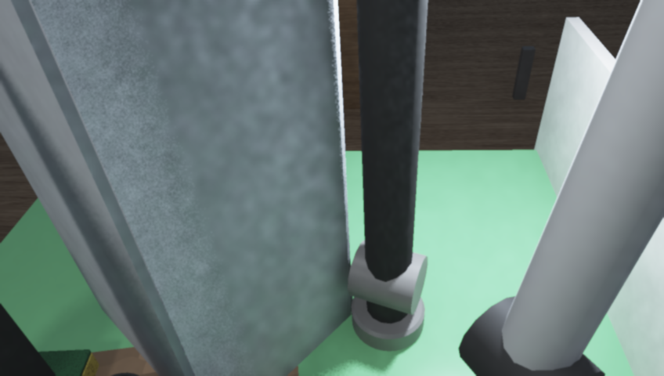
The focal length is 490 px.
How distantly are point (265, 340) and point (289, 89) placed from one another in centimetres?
29.2

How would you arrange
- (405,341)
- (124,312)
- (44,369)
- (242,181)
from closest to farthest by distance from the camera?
(242,181)
(44,369)
(124,312)
(405,341)

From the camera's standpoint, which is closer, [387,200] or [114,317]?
[387,200]

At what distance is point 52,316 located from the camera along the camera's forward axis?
2.373 ft

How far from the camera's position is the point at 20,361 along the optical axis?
0.458 metres

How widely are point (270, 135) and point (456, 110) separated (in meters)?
2.037

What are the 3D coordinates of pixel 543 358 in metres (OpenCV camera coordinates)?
(0.156, 0.126, 0.364)

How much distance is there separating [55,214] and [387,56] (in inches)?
16.24

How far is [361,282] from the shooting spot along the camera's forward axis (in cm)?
59.7

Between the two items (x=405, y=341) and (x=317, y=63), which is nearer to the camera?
(x=317, y=63)

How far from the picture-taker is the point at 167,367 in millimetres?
542

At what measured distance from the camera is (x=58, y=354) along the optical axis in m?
0.630

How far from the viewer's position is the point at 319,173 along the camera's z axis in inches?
19.83

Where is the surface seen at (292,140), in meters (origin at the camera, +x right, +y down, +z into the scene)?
(-0.036, -0.044, 0.452)

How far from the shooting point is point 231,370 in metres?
0.530

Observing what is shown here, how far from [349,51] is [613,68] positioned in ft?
6.600

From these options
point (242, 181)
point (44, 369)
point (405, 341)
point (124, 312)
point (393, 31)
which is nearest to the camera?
point (393, 31)

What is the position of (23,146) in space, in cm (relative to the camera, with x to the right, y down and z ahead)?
(-29.4, -3.9, 46.8)

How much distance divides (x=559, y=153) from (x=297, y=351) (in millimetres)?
559

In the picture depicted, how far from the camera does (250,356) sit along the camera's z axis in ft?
1.790

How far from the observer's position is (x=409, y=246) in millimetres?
562

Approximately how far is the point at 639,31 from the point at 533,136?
200.8 cm
